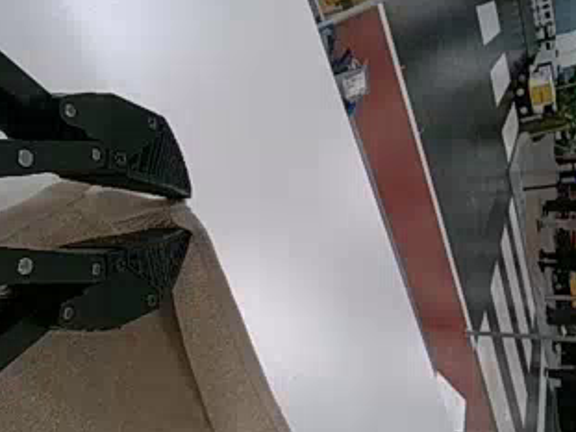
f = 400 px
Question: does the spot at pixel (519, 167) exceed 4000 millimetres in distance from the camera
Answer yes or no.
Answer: Yes

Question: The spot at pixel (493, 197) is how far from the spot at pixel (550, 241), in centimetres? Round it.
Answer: 344 centimetres

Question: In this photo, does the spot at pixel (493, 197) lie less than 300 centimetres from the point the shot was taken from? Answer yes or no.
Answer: No

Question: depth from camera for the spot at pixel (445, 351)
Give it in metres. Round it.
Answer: 3.00 metres

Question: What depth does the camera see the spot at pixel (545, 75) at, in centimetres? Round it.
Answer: 732 centimetres

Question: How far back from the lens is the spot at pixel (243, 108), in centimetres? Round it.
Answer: 42 centimetres

